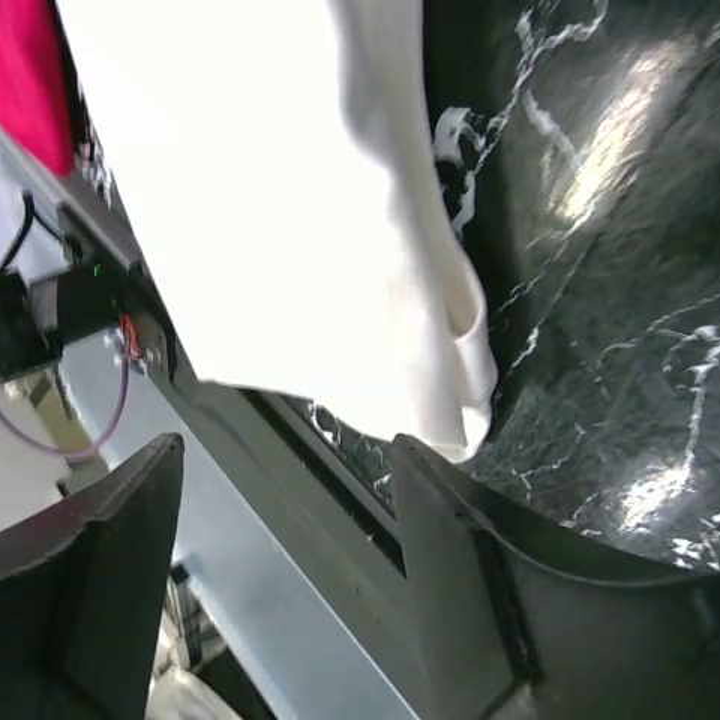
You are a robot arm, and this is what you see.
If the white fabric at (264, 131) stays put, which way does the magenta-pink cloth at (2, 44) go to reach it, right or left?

right

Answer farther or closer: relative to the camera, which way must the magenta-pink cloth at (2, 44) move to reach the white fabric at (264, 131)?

closer

